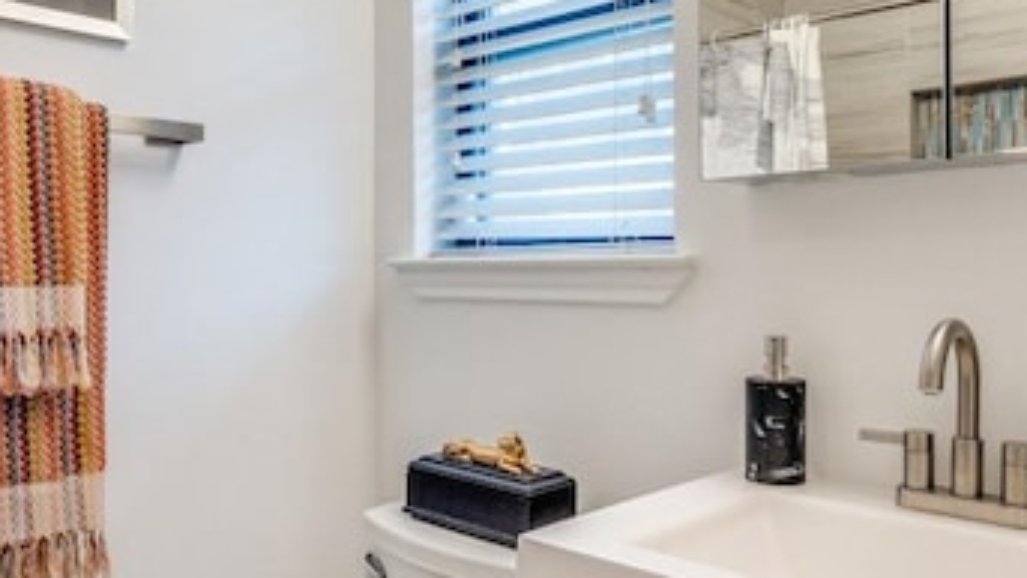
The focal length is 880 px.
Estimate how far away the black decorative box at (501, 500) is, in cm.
129.4
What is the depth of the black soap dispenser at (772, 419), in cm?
115.6
